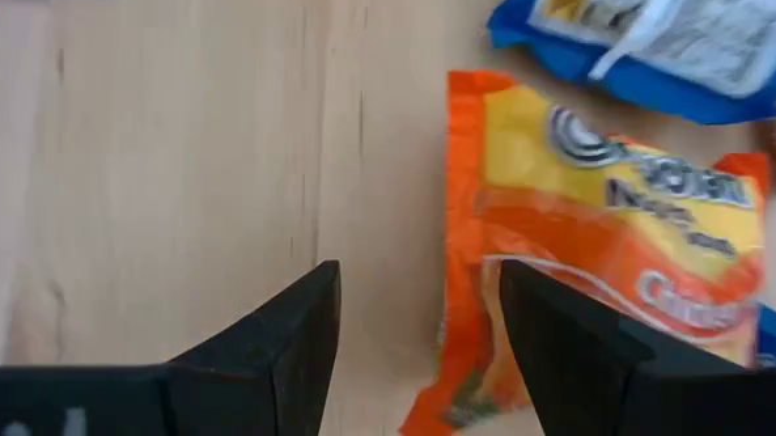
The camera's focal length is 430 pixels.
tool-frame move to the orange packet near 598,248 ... 0.048 m right, 0.004 m up, 0.008 m forward
